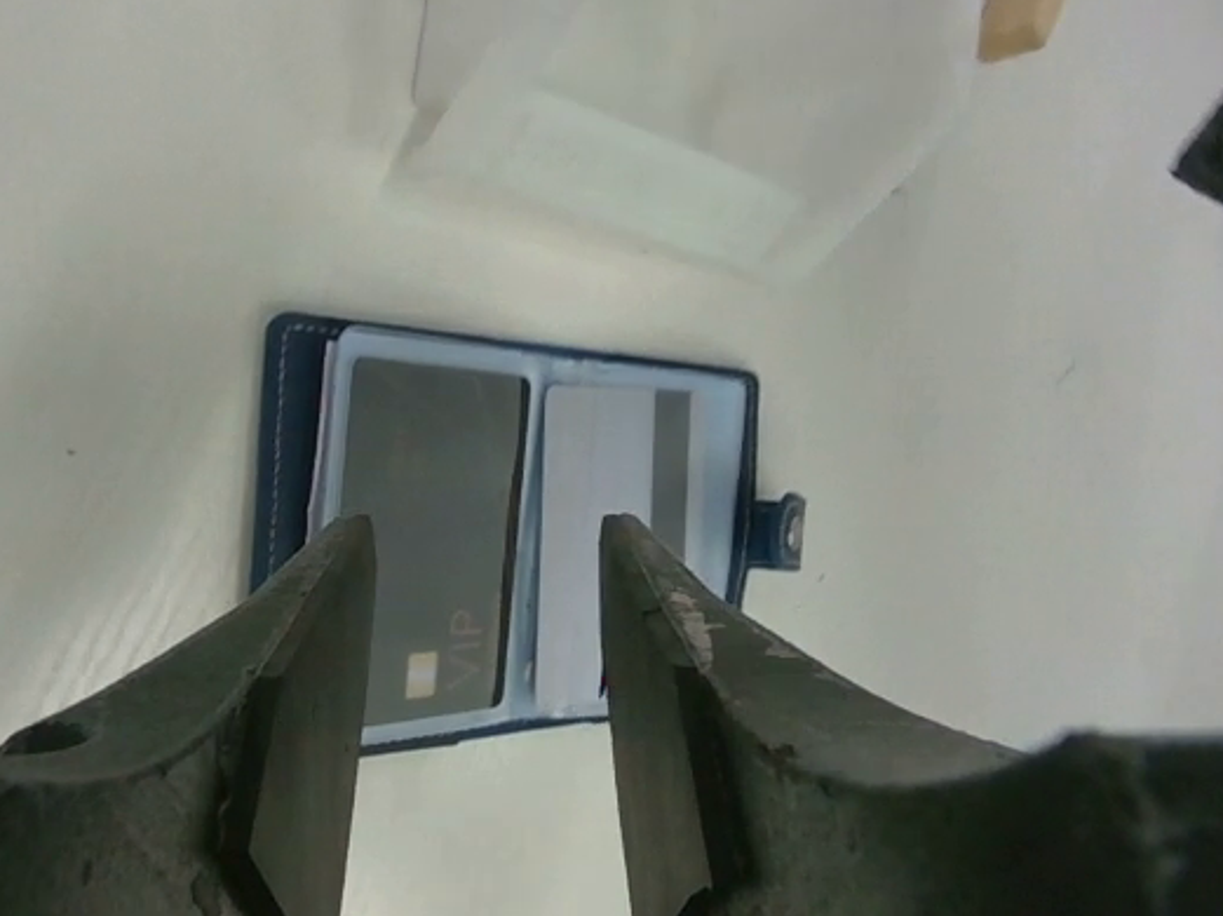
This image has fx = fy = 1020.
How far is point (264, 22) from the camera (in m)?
0.22
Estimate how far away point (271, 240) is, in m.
0.23
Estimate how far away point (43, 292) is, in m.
0.20
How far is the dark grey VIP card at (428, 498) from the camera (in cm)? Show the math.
Physical span ≈ 8.8 cm
Opposite edges: (412, 720), (439, 367)
Span in pixels = √((439 - 412)² + (720 - 367)²) = 354 px
Depth = focal length · physical span / span in pixels = 1020 · 8.8 / 354 = 25.4 cm
